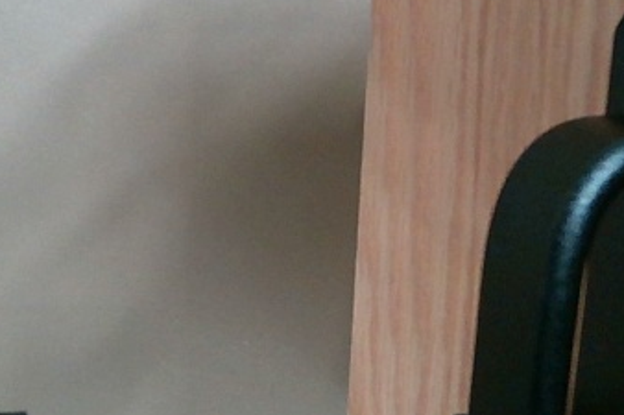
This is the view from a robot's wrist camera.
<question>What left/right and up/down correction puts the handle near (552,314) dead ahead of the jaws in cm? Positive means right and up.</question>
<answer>[+4.7, +4.2]</answer>
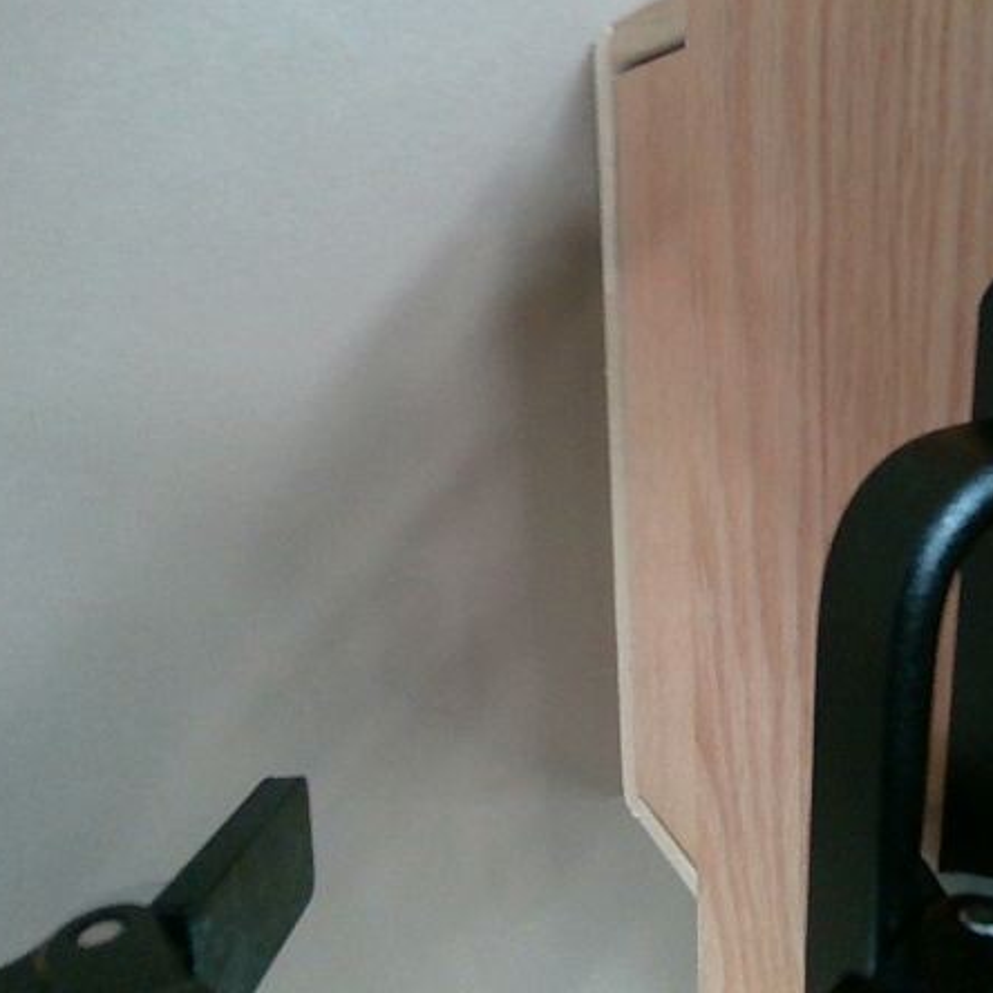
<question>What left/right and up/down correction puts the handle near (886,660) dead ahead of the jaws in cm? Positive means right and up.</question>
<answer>[+4.2, +4.1]</answer>
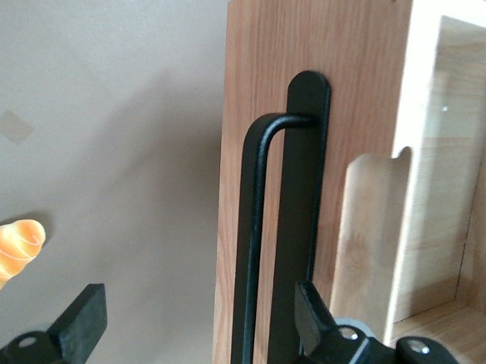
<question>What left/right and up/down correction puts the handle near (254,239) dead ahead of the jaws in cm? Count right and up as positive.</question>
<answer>[+2.8, +1.8]</answer>
